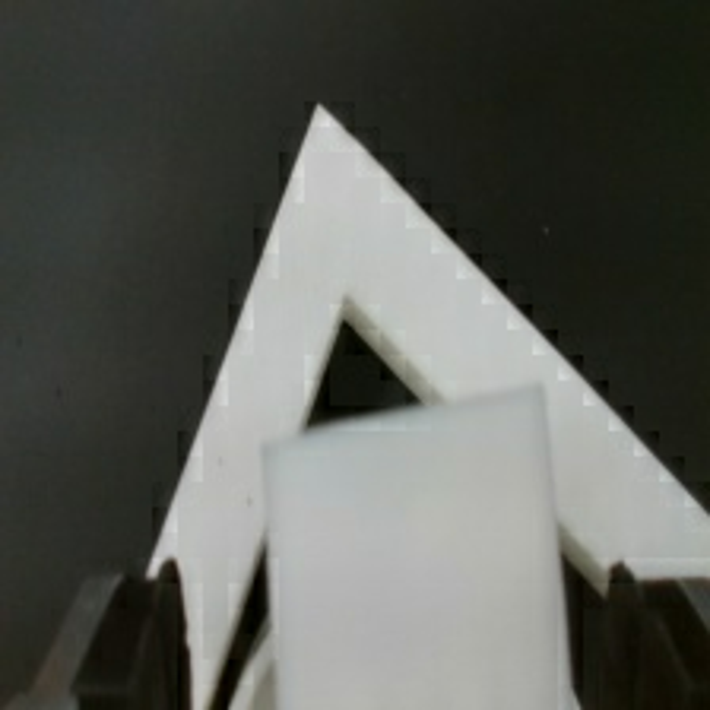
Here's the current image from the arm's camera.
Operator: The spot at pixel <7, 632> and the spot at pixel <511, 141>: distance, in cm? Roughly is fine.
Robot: Approximately 17 cm.
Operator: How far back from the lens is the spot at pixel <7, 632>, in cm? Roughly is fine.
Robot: Approximately 14 cm.
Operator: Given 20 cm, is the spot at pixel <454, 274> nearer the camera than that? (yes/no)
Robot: Yes.
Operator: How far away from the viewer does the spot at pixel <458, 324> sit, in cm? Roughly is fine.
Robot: Approximately 13 cm.
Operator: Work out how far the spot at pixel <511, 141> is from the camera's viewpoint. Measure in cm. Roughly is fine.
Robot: Approximately 16 cm.
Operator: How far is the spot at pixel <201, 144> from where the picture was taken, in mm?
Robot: Approximately 154 mm.
